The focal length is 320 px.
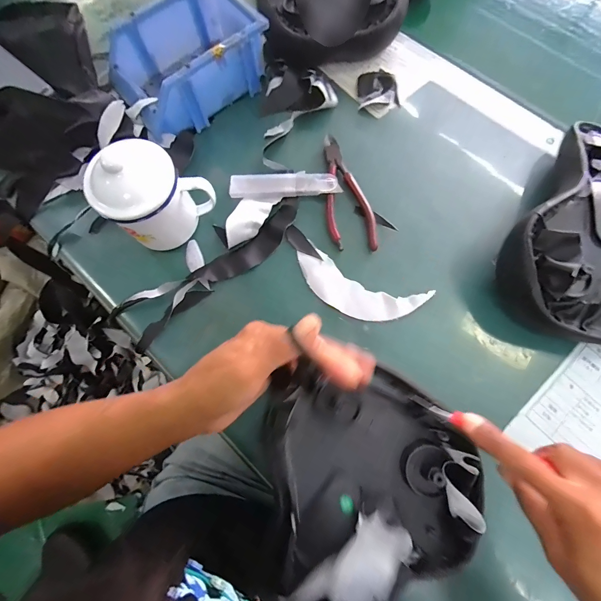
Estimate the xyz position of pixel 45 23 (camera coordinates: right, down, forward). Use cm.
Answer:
(-38.5, -41.9, 48.6)

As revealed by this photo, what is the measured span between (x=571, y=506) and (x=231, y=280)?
32.8 cm

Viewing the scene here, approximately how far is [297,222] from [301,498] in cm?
28.0

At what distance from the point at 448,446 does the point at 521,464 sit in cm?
6.4

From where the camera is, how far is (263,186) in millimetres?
382

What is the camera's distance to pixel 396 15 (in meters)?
0.405

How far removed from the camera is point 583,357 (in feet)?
1.091

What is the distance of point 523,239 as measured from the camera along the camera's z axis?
302 mm

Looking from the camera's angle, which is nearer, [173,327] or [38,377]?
[173,327]

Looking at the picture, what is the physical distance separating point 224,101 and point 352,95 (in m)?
0.170

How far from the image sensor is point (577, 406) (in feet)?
1.055

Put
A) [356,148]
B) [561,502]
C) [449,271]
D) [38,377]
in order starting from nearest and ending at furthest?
[561,502]
[449,271]
[356,148]
[38,377]

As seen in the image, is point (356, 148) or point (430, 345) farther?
point (356, 148)

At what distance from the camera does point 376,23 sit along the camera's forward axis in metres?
0.406

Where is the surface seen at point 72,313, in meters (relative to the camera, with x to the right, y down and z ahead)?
(-0.518, 0.029, 0.728)

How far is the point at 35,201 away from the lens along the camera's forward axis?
395 millimetres

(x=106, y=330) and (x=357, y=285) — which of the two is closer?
(x=357, y=285)

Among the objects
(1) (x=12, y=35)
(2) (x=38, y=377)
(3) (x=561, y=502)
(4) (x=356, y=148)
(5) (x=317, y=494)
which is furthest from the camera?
(2) (x=38, y=377)

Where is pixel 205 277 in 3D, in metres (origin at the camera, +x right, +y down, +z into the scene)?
(-0.107, -0.026, 0.361)

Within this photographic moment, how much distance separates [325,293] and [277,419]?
0.474 ft

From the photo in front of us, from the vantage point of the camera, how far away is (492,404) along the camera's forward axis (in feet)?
1.050

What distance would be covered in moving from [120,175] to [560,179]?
0.444 metres

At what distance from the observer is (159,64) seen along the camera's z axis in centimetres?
43.8
